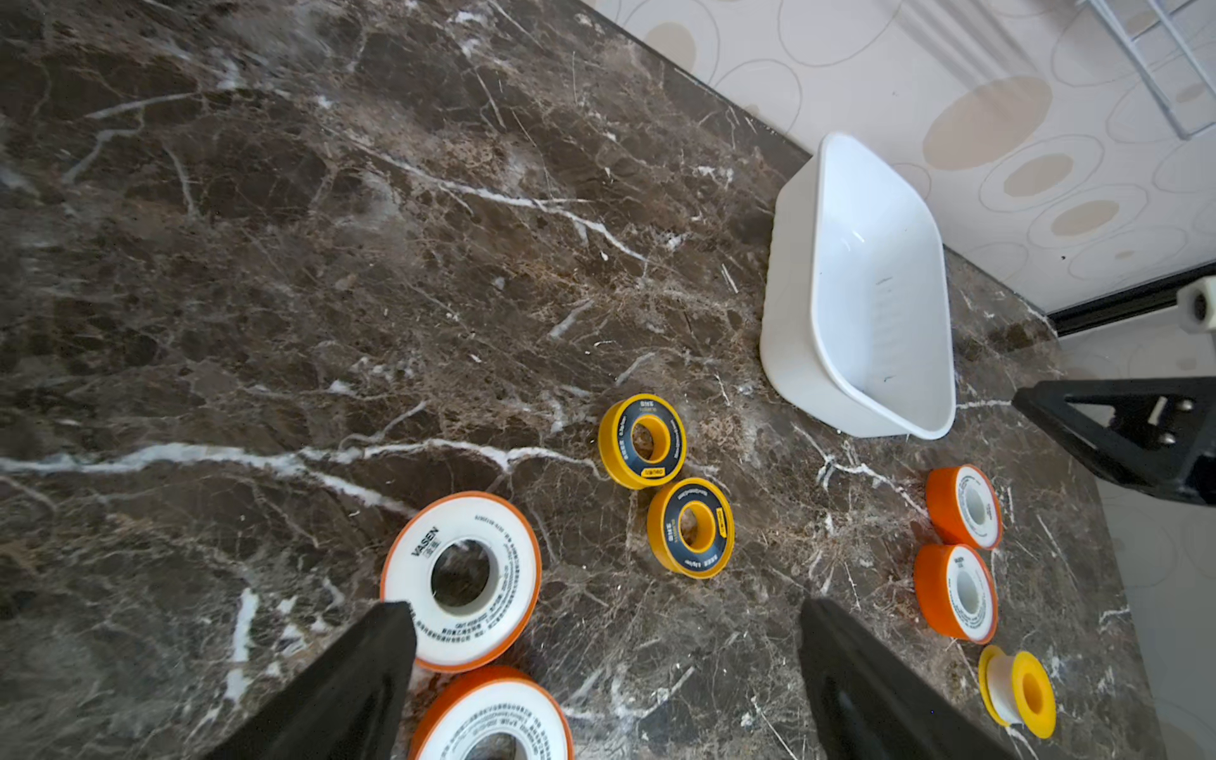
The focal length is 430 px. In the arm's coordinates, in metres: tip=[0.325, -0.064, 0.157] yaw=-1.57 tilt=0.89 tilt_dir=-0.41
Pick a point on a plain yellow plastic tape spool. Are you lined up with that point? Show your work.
Plain yellow plastic tape spool: pixel (643, 410)
Spot straight below the gripper: (477, 571)
Gap right in the image ≈ 0.092 m
Gap up in the image ≈ 0.086 m
Image right, in the arm's axes = (cos(yaw), sin(yaw)) = (cos(-1.57), sin(-1.57)) = (0.001, -1.000)
Image up, in the arm's axes = (-sin(yaw), cos(yaw)) = (1.000, 0.001)
Move = gap right × image right + gap up × image up = 0.092 × (0.001, -1.000) + 0.086 × (1.000, 0.001) = (0.086, -0.092) m
Goal = tip + move = (0.325, -0.064) + (0.086, -0.092) = (0.411, -0.156) m
Length of the move = √(0.086² + (-0.092)²) = 0.126 m
Lined up (within 0.02 m)? 0.126 ≥ 0.02, so no
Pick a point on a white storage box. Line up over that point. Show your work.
White storage box: pixel (855, 334)
Spot straight below the gripper: (477, 571)
Gap right in the image ≈ 0.350 m
Gap up in the image ≈ 0.192 m
Image right, in the arm's axes = (cos(yaw), sin(yaw)) = (cos(-1.57), sin(-1.57)) = (0.001, -1.000)
Image up, in the arm's axes = (-sin(yaw), cos(yaw)) = (1.000, 0.001)
Move = gap right × image right + gap up × image up = 0.350 × (0.001, -1.000) + 0.192 × (1.000, 0.001) = (0.192, -0.350) m
Goal = tip + move = (0.325, -0.064) + (0.192, -0.350) = (0.517, -0.414) m
Length of the move = √(0.192² + (-0.350)²) = 0.399 m
Lined up already (within 0.02 m)? 0.399 ≥ 0.02, so no
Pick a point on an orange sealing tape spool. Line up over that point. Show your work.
Orange sealing tape spool: pixel (952, 579)
Spot straight below the gripper: (477, 571)
Gap right in the image ≈ 0.378 m
Gap up in the image ≈ -0.018 m
Image right, in the arm's axes = (cos(yaw), sin(yaw)) = (cos(-1.57), sin(-1.57)) = (0.001, -1.000)
Image up, in the arm's axes = (-sin(yaw), cos(yaw)) = (1.000, 0.001)
Move = gap right × image right + gap up × image up = 0.378 × (0.001, -1.000) + (-0.018) × (1.000, 0.001) = (-0.018, -0.378) m
Goal = tip + move = (0.325, -0.064) + (-0.018, -0.378) = (0.307, -0.442) m
Length of the move = √((-0.018)² + (-0.378)²) = 0.378 m
Lined up already (within 0.02 m)? 0.378 ≥ 0.02, so no
